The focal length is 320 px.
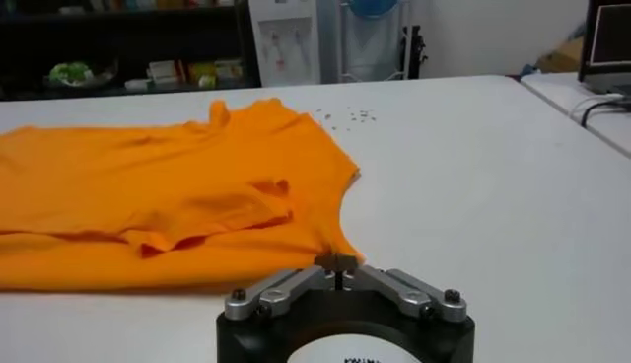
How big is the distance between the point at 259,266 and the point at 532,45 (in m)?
2.197

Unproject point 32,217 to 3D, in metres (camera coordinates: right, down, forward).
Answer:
(-0.297, 0.036, 0.332)

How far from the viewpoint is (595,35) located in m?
0.502

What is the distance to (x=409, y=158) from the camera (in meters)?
0.388

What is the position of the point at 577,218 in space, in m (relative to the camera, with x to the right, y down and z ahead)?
(0.231, 0.032, 0.286)

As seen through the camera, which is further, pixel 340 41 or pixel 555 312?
pixel 340 41

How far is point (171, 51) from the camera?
186.1 centimetres

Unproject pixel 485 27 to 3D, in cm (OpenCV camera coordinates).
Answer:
(92.9, -86.8, 178.6)

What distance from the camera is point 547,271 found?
0.243 meters

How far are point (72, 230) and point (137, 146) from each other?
7.08 inches

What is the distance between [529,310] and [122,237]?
33.0 centimetres

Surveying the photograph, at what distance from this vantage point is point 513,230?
281mm

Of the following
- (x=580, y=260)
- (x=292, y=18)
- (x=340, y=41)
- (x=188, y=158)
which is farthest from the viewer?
(x=340, y=41)

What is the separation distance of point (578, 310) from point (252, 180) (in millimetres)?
300

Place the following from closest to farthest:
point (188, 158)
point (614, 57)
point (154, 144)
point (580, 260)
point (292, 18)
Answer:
point (580, 260), point (188, 158), point (154, 144), point (614, 57), point (292, 18)

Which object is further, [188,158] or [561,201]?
[188,158]

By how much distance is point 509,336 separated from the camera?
205 mm

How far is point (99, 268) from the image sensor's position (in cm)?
26.4

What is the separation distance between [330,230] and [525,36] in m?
2.097

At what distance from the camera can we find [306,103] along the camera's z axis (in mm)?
554

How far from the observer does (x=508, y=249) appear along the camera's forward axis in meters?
0.263

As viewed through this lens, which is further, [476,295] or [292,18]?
[292,18]

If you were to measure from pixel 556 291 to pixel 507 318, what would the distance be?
47mm
